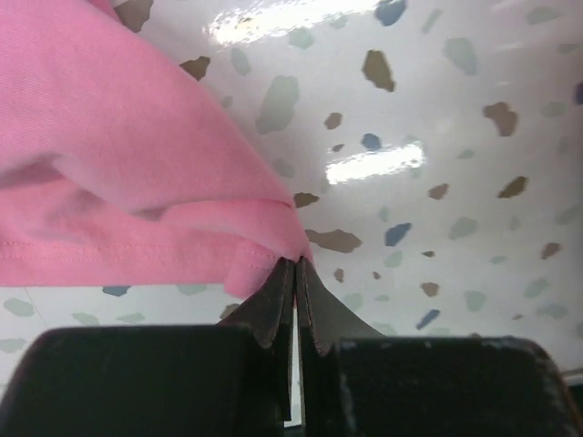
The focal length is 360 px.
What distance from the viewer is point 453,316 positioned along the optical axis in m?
0.203

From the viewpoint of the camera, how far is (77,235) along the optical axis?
166 millimetres

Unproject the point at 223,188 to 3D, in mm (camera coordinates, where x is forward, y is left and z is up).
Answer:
(150, 31, 15)

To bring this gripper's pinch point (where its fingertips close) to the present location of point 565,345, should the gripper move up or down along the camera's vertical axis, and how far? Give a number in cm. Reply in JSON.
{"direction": "down", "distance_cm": 5.6}

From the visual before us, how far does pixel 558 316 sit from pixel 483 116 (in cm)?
13.0

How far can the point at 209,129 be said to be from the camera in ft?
0.471

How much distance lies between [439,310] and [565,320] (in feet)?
0.254

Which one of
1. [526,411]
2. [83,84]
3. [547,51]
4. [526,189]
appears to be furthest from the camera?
[526,189]

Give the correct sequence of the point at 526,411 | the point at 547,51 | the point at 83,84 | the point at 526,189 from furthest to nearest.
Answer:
1. the point at 526,189
2. the point at 547,51
3. the point at 83,84
4. the point at 526,411

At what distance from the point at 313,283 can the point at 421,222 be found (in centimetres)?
9.3

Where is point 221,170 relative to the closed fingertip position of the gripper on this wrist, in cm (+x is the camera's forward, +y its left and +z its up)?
(-0.2, 3.0, 4.0)

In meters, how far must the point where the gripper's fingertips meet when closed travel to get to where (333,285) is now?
0.051

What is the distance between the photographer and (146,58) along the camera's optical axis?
0.136 meters

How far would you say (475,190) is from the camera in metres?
0.177

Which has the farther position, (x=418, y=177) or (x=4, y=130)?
(x=418, y=177)

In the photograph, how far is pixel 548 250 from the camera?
0.191m

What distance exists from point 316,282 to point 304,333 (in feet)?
0.124

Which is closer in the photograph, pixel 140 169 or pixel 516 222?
pixel 140 169

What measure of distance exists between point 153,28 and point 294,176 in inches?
3.36

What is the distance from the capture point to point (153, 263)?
17.4cm

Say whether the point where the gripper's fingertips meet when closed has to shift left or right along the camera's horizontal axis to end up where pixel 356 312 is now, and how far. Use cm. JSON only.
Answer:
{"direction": "right", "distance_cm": 3.4}

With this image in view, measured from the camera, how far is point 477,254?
0.190m

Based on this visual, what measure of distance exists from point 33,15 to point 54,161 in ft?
0.174

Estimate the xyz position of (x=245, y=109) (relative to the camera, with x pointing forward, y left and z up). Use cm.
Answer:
(15.9, 2.4, 5.1)

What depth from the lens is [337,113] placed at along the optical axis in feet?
0.529

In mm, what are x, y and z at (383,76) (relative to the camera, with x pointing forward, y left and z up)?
(156, -37, 65)

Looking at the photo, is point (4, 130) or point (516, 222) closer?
point (4, 130)
